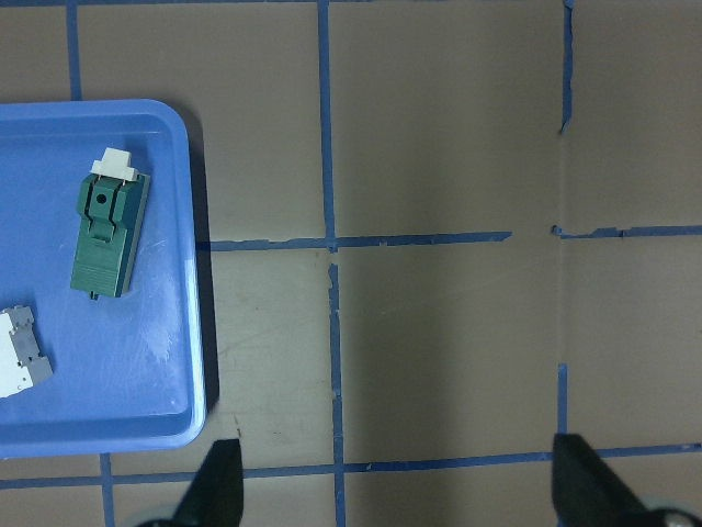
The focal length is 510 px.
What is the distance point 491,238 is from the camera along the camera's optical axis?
1.720 feet

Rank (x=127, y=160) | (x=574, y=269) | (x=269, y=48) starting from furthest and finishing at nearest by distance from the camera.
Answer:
(x=574, y=269) → (x=269, y=48) → (x=127, y=160)

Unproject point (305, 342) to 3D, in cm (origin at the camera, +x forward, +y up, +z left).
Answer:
(52.4, -7.9, 5.0)

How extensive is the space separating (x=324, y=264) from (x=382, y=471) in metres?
0.230

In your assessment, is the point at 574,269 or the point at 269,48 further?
the point at 574,269

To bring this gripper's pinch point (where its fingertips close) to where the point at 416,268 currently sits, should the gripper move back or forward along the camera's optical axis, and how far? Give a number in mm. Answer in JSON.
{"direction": "forward", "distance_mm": 363}

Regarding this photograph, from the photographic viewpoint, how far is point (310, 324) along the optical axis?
522 mm

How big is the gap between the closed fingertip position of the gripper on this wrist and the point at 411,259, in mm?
370

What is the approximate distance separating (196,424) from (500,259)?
1.136 feet

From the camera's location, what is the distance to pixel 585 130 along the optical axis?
0.519 meters

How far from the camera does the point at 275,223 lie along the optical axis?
1.678ft

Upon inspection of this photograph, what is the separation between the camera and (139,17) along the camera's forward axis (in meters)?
0.486

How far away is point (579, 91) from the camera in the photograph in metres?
0.515

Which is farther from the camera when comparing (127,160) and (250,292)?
(250,292)

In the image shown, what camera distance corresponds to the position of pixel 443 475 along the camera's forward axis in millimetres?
545

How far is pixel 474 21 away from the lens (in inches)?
19.83

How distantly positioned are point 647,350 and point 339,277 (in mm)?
340

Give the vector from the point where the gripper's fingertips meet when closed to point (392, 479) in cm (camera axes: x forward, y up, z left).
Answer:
(38.2, -17.0, -2.8)

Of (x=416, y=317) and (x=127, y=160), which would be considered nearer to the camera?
(x=127, y=160)

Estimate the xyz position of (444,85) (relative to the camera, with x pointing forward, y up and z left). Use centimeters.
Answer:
(50.8, 18.0, -9.1)

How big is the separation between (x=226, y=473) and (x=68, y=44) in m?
0.505

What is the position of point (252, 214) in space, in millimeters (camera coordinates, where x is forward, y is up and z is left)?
(509, 51, 101)

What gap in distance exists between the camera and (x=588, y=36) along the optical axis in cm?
51.1

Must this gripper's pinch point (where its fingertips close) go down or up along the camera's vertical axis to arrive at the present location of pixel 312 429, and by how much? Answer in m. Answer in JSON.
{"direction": "down", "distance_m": 0.114}

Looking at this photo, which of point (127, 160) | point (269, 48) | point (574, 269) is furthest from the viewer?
point (574, 269)

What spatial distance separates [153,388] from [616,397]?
489 millimetres

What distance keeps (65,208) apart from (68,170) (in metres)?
0.036
